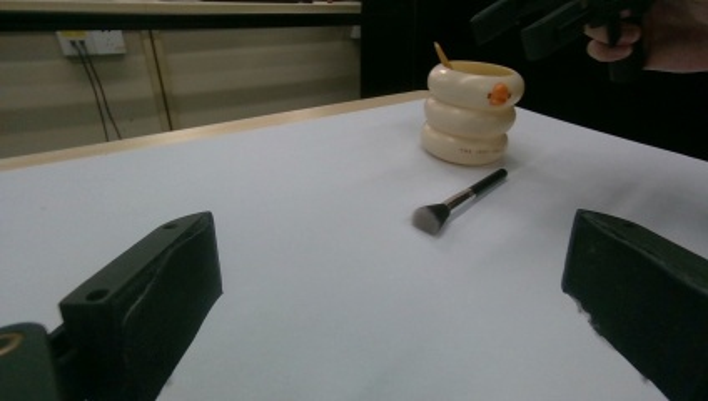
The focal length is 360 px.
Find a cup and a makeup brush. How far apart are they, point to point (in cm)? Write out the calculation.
Cup: at (475, 87), depth ≈ 36.1 cm
Makeup brush: at (431, 214), depth ≈ 28.8 cm
Difference across the image ≈ 13.8 cm
Depth difference = 36.1 - 28.8 = 7.3 cm
Total distance = sqrt(difference across the image^2 + depth difference^2) = sqrt(13.8^2 + 7.3^2) = 15.6 cm
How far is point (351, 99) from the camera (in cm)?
195.2
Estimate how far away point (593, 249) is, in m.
0.087
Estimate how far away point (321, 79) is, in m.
1.774
